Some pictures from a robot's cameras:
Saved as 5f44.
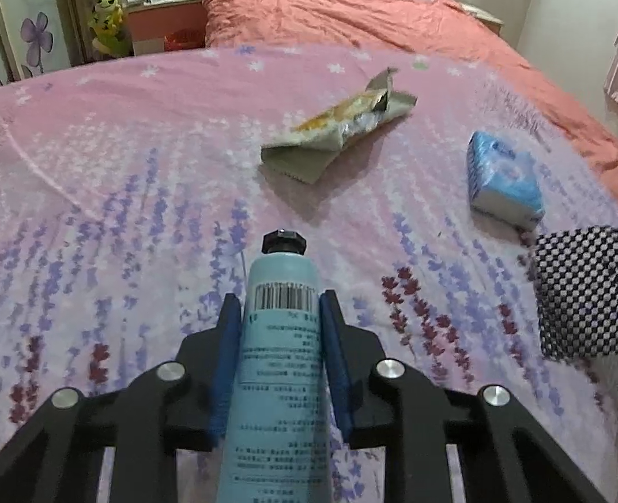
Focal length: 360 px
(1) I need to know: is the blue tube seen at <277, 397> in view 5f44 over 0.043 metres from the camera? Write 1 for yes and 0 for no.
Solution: 1
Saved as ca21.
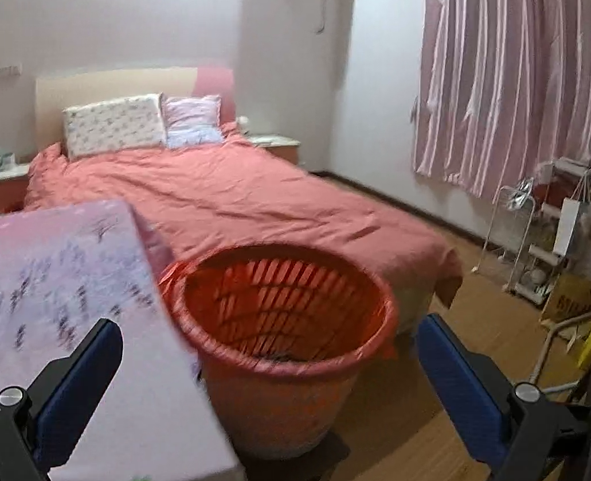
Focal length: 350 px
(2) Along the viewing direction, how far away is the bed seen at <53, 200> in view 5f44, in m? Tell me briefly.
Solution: The depth is 0.180 metres.
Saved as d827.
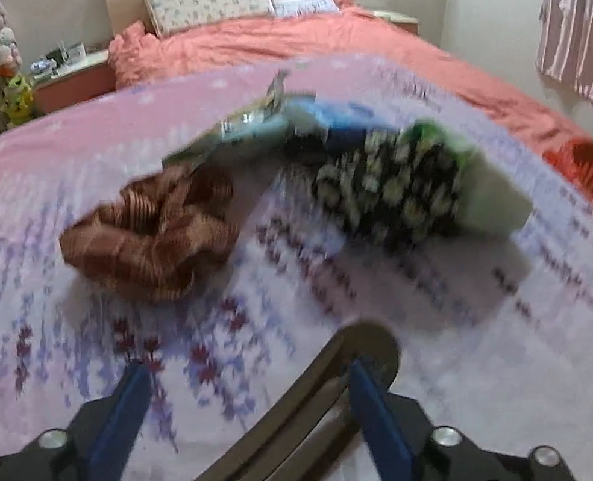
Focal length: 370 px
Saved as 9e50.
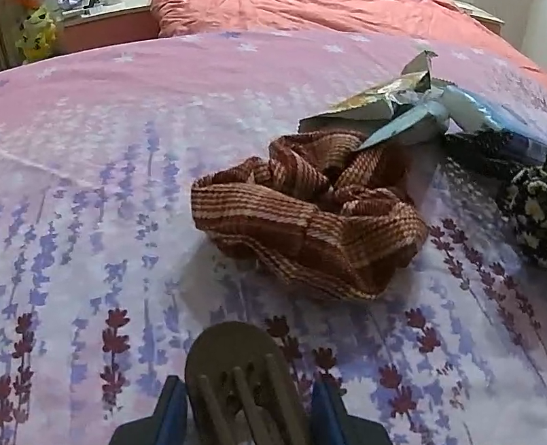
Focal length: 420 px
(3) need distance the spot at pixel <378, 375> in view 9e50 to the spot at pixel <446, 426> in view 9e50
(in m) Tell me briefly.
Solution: Somewhere around 0.029 metres.
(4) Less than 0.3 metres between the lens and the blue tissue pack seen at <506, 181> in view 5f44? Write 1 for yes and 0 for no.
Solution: 1
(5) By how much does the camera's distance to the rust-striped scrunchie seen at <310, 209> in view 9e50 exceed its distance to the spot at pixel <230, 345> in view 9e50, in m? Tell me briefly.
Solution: Roughly 0.024 metres.
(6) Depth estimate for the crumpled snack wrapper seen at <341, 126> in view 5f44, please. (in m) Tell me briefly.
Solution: It's 0.208 metres away.
